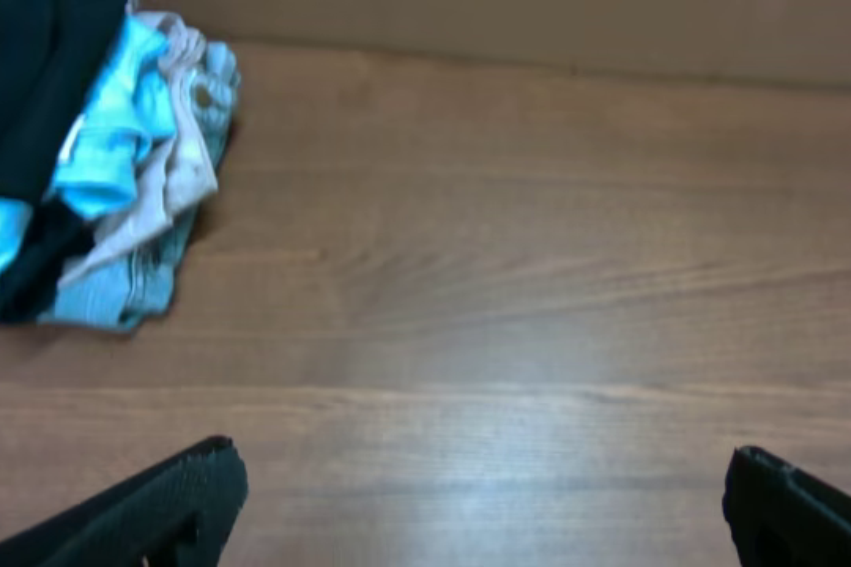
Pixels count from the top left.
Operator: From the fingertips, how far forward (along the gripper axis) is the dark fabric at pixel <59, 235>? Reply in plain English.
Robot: Along the gripper's pointing direction, the dark fabric at pixel <59, 235> lies ahead of the fingertips by 0.233 m.
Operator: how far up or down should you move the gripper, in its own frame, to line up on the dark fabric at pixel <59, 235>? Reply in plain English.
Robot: The gripper's vertical error to the dark fabric at pixel <59, 235>, expressed in its own frame, is 0.042 m down.
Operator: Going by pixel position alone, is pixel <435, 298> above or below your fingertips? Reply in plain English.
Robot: In the photo, pixel <435, 298> is above the fingertips.
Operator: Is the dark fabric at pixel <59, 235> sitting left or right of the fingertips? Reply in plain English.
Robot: Horizontally, the dark fabric at pixel <59, 235> is offset from the gripper to the left.
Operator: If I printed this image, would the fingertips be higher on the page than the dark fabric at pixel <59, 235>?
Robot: No.
